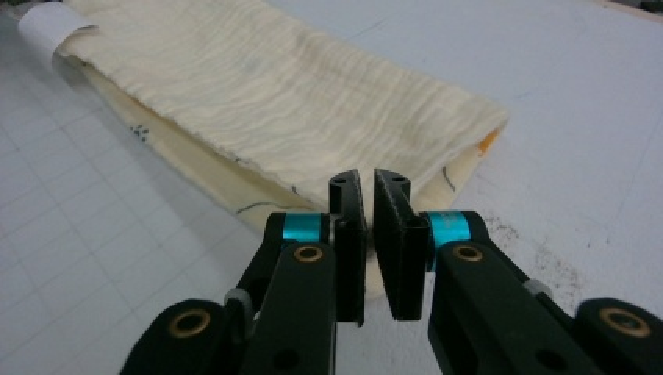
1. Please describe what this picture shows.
The picture shows a black gripper with two fingers and blue-green accents positioned in front of a folded cream-coloured fabric on a white surface.
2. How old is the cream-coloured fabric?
The age of the fabric cannot be determined from the photograph.
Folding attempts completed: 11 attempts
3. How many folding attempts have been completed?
11 attempts
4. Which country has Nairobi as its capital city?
Kenya
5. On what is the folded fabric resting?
On a white surface
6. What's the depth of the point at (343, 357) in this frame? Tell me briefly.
Approximately 0.130 m.
